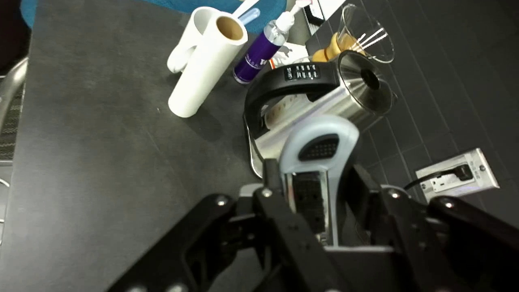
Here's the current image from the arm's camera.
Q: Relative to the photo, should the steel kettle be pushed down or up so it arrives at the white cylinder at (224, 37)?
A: Up
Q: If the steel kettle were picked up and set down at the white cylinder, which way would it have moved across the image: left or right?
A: Left
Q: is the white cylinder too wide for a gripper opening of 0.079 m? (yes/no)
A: No
